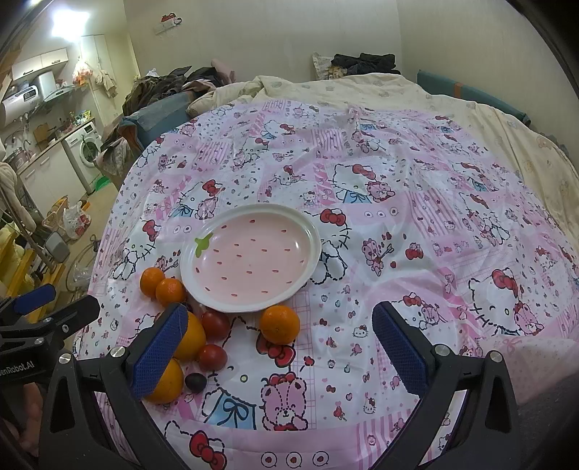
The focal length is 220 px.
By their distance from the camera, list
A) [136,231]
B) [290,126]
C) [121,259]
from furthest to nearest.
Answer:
[290,126] → [136,231] → [121,259]

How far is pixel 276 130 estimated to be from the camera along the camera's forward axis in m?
0.62

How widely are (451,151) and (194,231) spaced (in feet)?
2.23

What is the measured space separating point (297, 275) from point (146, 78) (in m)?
1.14

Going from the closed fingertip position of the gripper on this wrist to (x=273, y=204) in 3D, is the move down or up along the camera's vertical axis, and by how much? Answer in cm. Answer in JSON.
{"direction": "up", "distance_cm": 9.7}

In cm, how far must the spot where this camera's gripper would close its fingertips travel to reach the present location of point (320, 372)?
11.7

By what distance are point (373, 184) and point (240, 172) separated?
28.0 centimetres

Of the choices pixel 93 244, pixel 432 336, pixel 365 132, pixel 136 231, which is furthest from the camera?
pixel 93 244

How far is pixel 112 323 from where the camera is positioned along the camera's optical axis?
24.0cm

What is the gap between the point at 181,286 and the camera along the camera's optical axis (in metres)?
0.27

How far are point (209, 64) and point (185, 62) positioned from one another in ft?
0.60

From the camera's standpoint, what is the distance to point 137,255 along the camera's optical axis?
0.33 meters

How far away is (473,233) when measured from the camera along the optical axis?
0.26 meters

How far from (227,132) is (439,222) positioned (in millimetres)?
632

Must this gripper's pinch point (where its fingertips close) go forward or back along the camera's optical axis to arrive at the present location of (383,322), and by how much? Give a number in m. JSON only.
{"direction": "back", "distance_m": 0.035}

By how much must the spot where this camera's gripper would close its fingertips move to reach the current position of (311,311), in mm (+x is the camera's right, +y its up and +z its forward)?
(34, -44, 116)

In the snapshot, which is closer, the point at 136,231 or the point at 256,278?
the point at 256,278

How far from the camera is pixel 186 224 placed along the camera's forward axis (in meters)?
0.37

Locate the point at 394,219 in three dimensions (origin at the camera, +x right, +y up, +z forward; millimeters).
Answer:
(178, 34, 316)

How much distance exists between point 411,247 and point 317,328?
0.594ft

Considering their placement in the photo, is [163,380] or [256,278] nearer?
[163,380]

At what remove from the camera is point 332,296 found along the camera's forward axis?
0.831 ft

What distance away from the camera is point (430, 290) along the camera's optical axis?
0.23 m

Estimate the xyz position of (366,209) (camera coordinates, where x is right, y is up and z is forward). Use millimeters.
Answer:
(140, 52, 346)

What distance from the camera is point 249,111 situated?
69.7 cm

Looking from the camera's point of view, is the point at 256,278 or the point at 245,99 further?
the point at 245,99

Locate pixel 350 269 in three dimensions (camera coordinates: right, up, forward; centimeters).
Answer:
(9.0, -3.6, 27.9)
